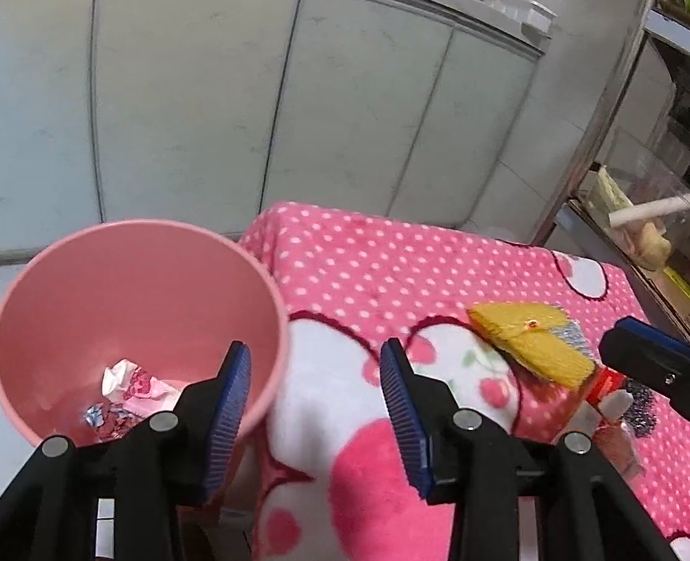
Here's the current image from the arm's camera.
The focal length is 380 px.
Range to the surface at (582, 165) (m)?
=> 0.534 meters
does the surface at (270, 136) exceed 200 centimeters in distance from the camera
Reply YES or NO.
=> NO
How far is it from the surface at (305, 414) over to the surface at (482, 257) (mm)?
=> 265 millimeters
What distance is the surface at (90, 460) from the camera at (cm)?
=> 6.6 centimeters
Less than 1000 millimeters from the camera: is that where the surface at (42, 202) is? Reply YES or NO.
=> YES
